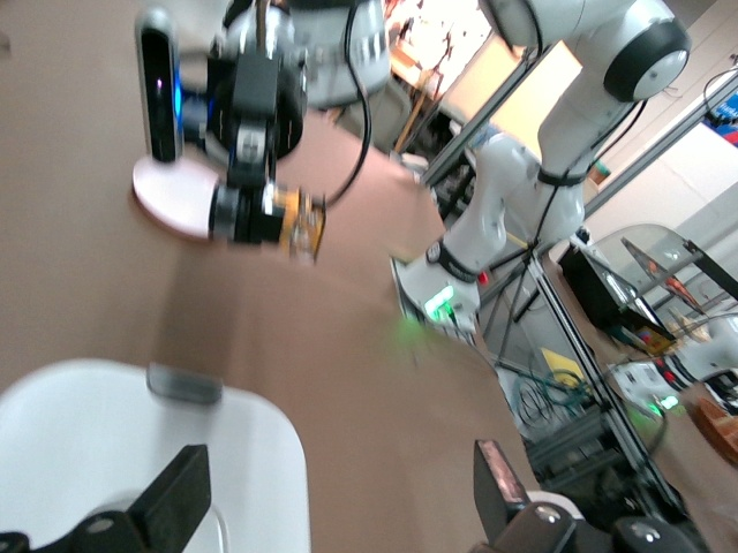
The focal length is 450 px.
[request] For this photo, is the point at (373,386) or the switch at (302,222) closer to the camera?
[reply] The switch at (302,222)
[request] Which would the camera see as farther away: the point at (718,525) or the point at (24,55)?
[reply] The point at (718,525)
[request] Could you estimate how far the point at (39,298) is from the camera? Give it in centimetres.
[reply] 51.4 cm
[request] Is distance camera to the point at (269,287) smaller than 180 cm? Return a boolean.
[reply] True
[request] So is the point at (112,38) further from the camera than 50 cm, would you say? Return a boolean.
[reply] True
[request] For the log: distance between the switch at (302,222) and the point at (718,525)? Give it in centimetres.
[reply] 154.9 cm
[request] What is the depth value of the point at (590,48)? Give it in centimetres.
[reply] 61.0 cm
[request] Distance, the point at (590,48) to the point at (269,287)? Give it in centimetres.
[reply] 60.2 cm
